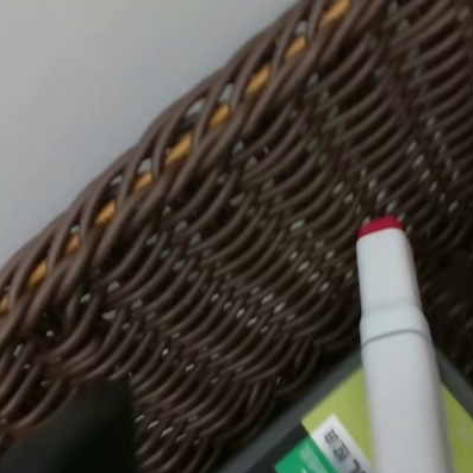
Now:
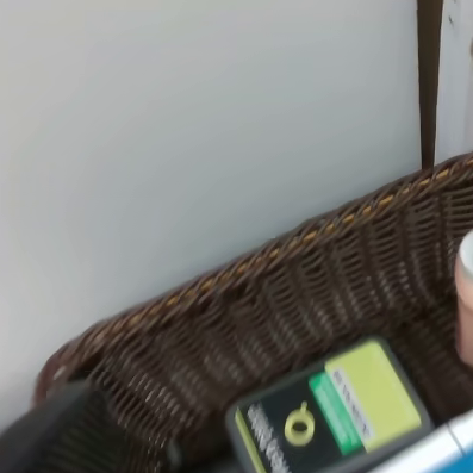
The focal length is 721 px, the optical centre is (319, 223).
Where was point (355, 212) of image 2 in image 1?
[269, 62]
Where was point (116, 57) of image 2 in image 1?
out of view
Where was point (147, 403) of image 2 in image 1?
out of view
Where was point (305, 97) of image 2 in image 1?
out of view
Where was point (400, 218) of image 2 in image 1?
[381, 46]
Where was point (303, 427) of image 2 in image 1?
out of view
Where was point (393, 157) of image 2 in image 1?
out of view
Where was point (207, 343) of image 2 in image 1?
[42, 437]
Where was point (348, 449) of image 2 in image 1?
out of view
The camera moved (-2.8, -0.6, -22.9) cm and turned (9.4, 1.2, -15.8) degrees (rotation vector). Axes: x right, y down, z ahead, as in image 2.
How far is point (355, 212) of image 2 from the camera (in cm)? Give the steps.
In image 1: (269, 62)
Lens distortion: small
Without the rotation = (269, 62) rotated by (-9.4, -1.2, 15.8) degrees = (284, 172)
Shift in x = 284 - 355 = -71 px
Pixels from centre = 284 - 319 = -35 px
Depth = (focal length × move right - pixels from centre × move ahead) / shift = (721 × (-2.8) - (-35) × (-22.9)) / (-71) = (-2018.8 - 801.5) / (-71) = -2820.3 / (-71) = 39.7 cm
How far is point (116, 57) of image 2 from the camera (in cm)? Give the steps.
In image 1: out of view, so can't triangulate
Estimated depth ≈ 29.3 cm
